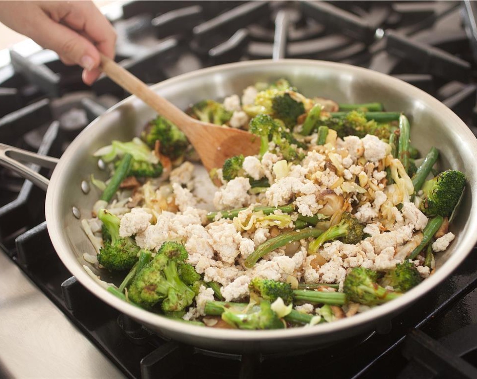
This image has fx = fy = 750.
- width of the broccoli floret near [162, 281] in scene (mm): 45
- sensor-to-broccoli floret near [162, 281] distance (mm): 474
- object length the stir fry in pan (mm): 259
